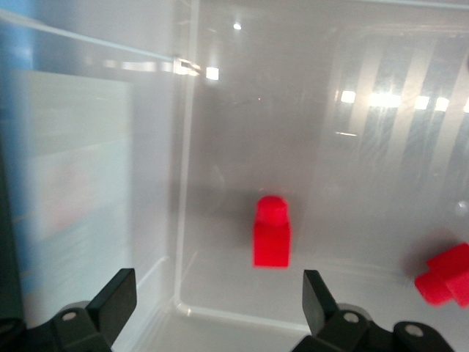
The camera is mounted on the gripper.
The straight-line distance between the gripper tips and the red block located at (272, 234) is 7.8 cm.
